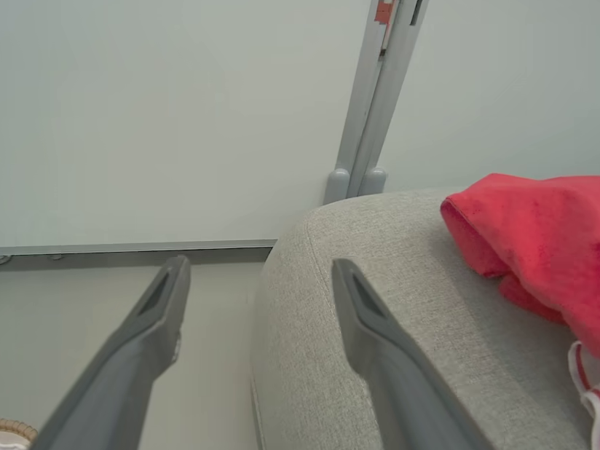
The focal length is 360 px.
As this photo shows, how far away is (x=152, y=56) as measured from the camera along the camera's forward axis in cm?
47.2

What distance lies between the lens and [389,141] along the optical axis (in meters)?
0.648

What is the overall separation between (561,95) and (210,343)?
0.729 meters

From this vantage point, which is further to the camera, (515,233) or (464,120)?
(464,120)

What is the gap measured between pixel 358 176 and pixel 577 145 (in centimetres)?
42.1

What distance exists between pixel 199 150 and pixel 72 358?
398mm

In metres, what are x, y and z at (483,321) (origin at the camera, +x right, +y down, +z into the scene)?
(0.117, 0.063, 0.246)

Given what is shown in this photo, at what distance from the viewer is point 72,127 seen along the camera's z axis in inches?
19.54

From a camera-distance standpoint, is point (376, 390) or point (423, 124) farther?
point (423, 124)

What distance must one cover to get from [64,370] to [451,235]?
0.570 m

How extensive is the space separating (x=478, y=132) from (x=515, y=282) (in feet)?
1.643

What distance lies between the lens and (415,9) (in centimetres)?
52.8

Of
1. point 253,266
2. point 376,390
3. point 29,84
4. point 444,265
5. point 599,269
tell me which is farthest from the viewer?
point 253,266

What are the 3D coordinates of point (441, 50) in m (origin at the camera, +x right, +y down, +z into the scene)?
(0.209, -0.260, 0.571)

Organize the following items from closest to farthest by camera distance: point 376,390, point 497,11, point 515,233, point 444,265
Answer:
point 376,390
point 515,233
point 444,265
point 497,11

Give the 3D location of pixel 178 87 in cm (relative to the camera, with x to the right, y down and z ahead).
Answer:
(-17.6, -20.0, 50.5)

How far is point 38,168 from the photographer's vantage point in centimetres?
51.7

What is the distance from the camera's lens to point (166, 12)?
1.467ft

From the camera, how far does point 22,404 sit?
1.475ft

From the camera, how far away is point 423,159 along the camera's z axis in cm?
68.5

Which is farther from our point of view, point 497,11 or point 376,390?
point 497,11

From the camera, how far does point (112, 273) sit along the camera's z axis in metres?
0.679

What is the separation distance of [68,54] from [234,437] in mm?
571
